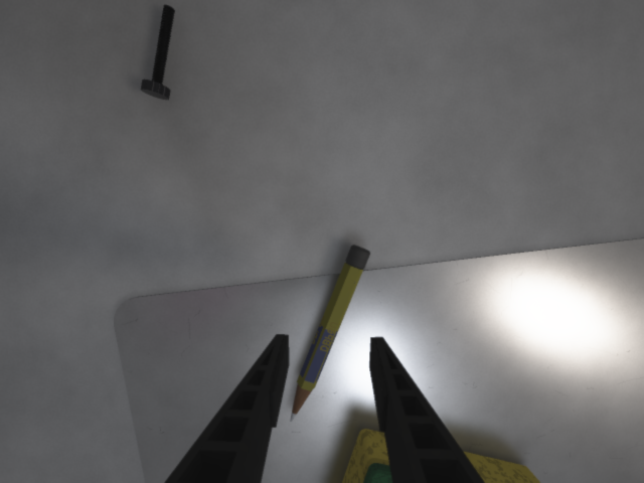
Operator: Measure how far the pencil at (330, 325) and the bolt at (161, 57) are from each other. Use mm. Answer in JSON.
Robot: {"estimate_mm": 151}
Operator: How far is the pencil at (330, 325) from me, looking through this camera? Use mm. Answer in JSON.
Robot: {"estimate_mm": 158}
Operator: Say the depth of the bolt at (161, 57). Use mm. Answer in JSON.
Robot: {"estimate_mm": 140}
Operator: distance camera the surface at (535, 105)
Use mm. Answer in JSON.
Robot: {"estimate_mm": 164}
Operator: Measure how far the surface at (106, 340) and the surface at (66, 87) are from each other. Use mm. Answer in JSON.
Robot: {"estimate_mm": 128}
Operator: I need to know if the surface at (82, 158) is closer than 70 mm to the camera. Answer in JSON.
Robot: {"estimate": false}
